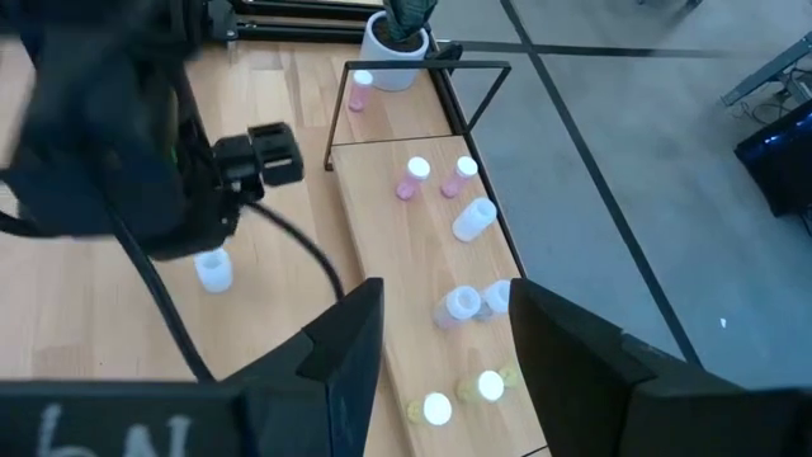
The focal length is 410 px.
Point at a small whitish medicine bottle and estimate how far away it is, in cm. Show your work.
Position in the image: (461, 304)
Edge pixels: (445, 296), (468, 319)
Apparent span = √((468 - 445)² + (319 - 296)²) = 33 px
Actual span ≈ 3.2 cm
Depth = focal length · actual span / apparent span = 410 · 3.2 / 33 = 39.8 cm
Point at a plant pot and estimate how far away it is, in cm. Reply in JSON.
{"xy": [393, 80], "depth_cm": 63.8}
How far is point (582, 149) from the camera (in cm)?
205.7
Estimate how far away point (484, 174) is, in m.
0.607
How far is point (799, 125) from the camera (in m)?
2.192
